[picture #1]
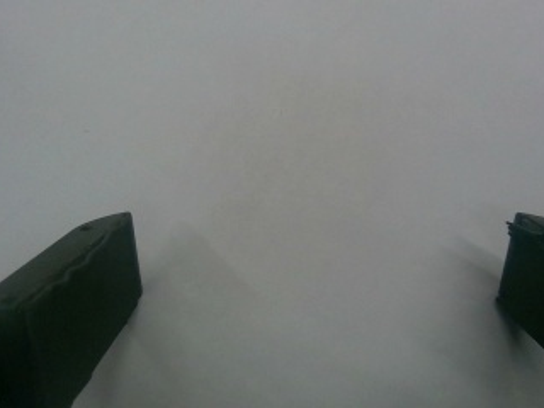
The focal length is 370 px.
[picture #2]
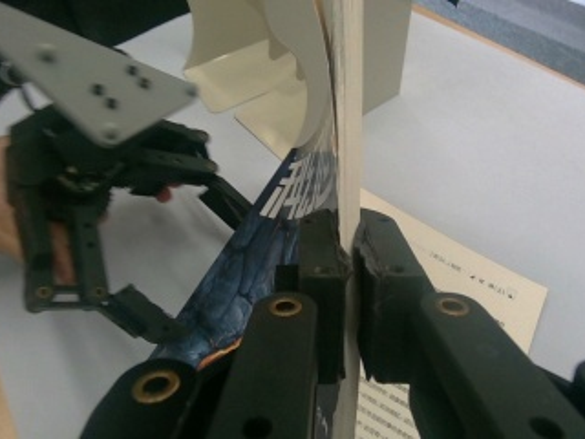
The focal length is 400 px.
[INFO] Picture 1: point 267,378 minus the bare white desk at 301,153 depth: -0.027 m
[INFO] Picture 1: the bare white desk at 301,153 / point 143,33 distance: 0.081 m
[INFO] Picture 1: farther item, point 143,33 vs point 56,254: point 143,33
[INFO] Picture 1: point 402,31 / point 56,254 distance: 0.135 m
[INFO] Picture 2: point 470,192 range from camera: 0.299 m
